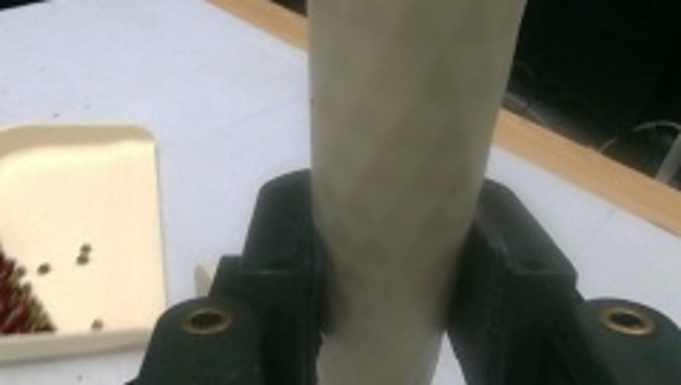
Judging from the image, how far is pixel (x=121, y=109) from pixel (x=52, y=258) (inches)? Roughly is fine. The distance is about 6 in.
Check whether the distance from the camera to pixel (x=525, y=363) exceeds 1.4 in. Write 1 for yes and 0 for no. 1
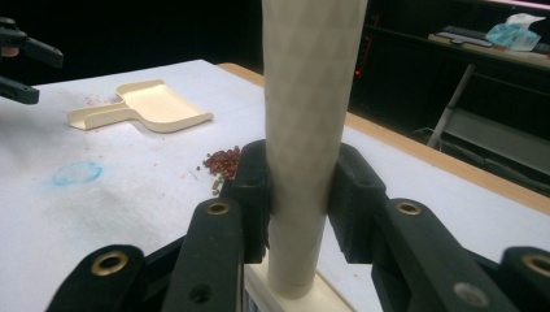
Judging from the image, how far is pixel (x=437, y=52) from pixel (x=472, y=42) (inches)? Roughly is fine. The distance is about 7 in.
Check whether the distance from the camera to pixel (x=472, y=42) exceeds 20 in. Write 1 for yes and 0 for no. 1
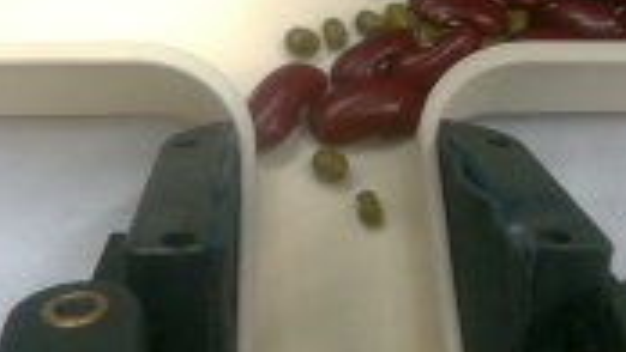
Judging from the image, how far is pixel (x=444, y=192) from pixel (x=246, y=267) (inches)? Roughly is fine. The distance is about 1 in.
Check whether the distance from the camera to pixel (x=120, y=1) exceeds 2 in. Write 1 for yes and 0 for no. 1
